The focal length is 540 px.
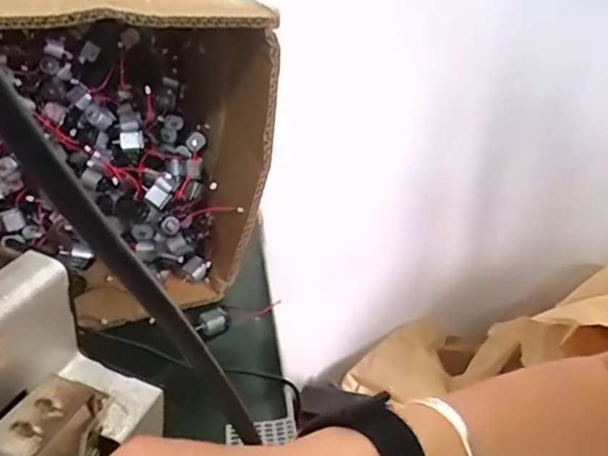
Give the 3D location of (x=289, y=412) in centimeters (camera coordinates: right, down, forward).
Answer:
(-1.0, 13.2, 39.0)

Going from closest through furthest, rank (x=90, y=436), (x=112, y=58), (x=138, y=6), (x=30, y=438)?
(x=30, y=438) → (x=90, y=436) → (x=138, y=6) → (x=112, y=58)

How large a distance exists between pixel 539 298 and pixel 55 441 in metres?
0.941

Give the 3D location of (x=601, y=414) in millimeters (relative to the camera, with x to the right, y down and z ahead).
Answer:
(143, 90, 262)

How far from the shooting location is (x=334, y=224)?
93.8 centimetres

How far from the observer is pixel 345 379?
953 mm

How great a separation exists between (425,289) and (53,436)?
2.889 feet

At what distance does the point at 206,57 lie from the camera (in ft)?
1.687

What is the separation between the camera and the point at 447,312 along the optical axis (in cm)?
108.3

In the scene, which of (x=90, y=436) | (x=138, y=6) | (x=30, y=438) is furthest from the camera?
(x=138, y=6)

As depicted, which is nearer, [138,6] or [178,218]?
[138,6]

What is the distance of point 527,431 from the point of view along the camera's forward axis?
26.7 cm

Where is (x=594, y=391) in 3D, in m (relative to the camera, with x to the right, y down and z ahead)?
(0.145, 0.082, 0.272)

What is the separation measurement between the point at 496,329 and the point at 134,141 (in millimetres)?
668

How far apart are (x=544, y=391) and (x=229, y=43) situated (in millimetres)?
379

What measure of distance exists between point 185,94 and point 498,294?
0.727m

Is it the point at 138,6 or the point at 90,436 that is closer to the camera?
the point at 90,436

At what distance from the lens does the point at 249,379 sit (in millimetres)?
397

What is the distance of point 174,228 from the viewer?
454 millimetres

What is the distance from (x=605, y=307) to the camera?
692mm

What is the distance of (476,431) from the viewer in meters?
0.272

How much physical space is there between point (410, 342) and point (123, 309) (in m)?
0.567

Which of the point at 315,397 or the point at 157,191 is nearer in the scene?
the point at 157,191
